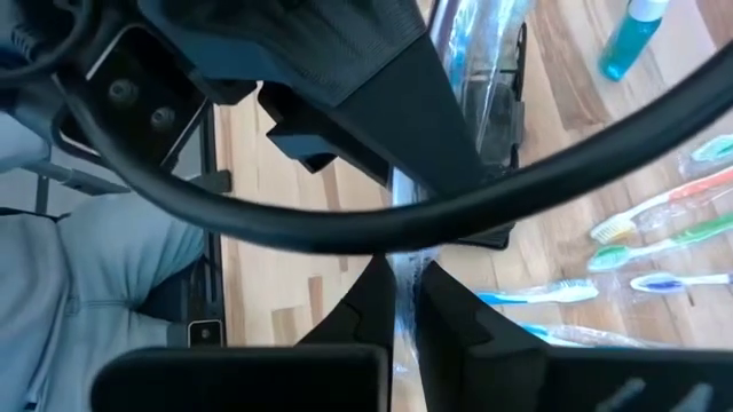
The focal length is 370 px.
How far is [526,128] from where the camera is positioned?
1.132 ft

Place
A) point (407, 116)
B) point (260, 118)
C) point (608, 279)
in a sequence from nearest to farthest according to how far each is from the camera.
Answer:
point (407, 116)
point (608, 279)
point (260, 118)

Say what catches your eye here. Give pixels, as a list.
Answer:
- clear-wrapped toothbrush [403,300]

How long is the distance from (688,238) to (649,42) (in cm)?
17.7

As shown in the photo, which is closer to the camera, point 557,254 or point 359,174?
point 557,254

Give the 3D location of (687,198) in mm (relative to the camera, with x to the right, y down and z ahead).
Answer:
(259, -7, 297)

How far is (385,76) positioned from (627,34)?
0.305m

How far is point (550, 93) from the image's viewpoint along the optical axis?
34.6 centimetres

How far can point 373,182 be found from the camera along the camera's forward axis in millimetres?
376

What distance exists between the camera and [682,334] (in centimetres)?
28.1

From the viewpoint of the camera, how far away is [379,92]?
8.4 centimetres

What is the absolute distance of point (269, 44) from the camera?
8.2 centimetres

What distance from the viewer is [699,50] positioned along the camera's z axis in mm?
319

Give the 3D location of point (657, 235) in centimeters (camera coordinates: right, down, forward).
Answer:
(23.6, 2.2, 29.8)

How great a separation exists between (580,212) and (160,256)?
2.358 ft

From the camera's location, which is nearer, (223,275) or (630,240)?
(630,240)

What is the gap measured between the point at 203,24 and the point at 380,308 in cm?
7.1

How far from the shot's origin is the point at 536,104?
13.68 inches
